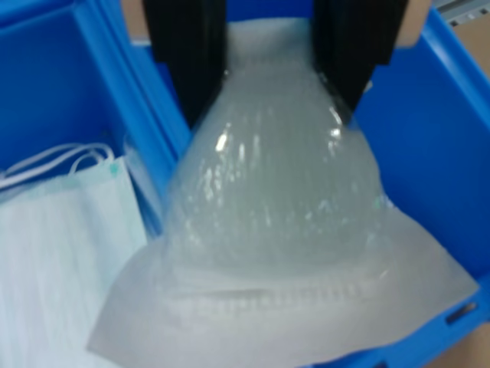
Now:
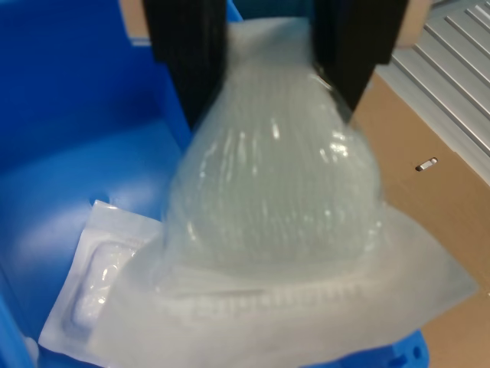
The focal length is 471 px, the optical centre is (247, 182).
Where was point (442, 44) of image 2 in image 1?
out of view
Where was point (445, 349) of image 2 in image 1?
out of view
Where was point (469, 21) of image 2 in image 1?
out of view
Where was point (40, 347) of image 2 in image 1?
hidden
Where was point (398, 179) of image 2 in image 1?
out of view
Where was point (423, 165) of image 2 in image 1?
out of view
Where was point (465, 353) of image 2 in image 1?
out of view
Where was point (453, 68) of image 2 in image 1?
out of view
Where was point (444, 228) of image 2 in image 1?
out of view
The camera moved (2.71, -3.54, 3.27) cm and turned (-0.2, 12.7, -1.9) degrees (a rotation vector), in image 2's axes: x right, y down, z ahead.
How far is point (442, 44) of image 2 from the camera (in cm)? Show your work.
Same point in image 1: out of view, so can't triangulate
Depth ≈ 47.2 cm
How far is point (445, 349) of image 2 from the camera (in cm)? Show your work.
Same point in image 1: out of view, so can't triangulate
Depth ≈ 30.8 cm
